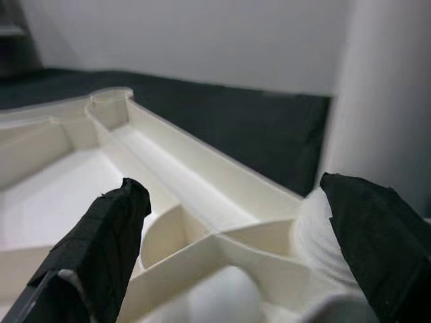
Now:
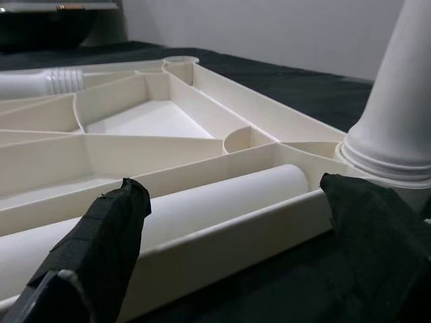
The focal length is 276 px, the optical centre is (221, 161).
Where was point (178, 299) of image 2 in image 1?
out of view
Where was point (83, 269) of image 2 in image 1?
on the gripper
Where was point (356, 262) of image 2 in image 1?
on the gripper
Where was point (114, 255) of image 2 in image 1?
on the gripper
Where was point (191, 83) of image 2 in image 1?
[119, 126]
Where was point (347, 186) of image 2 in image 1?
on the gripper
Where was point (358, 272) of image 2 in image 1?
on the gripper
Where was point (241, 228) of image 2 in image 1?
out of view
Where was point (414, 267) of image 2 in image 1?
on the gripper
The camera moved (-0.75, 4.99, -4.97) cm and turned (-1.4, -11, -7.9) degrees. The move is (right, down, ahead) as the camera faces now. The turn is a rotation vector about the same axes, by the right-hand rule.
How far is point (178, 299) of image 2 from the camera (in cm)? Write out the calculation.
In image 1: out of view, so can't triangulate
Estimated depth ≈ 12.0 cm
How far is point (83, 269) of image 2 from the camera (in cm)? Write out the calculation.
In image 1: it moves with the camera, so can't triangulate
Estimated depth ≈ 5.8 cm
